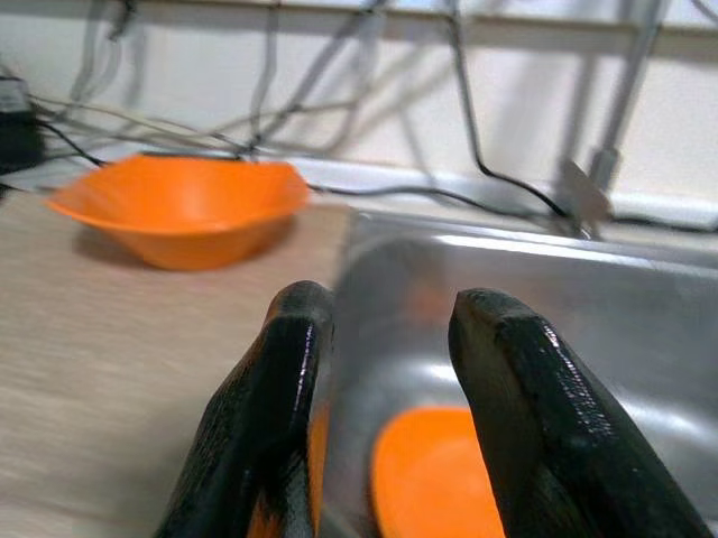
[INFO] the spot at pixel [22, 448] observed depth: 0.174 metres
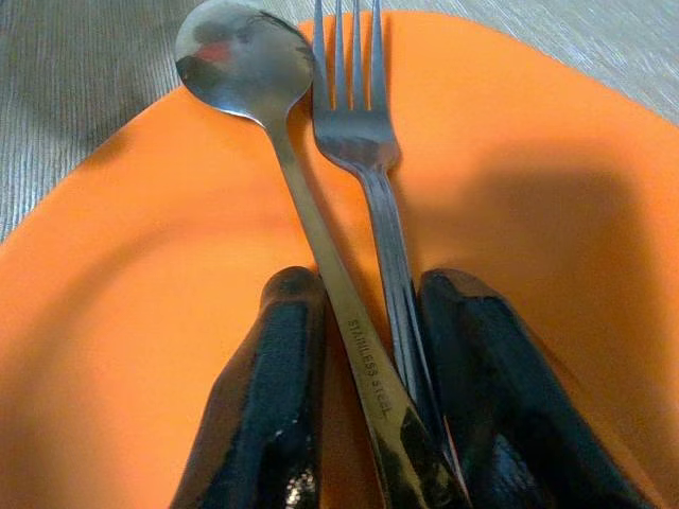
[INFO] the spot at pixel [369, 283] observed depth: 0.101 metres
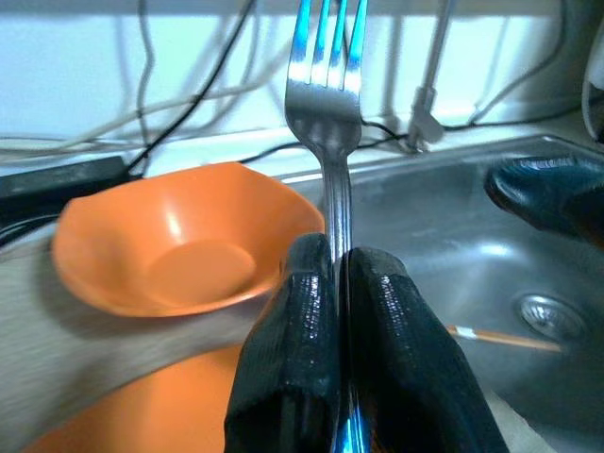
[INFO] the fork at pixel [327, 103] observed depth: 0.124 metres
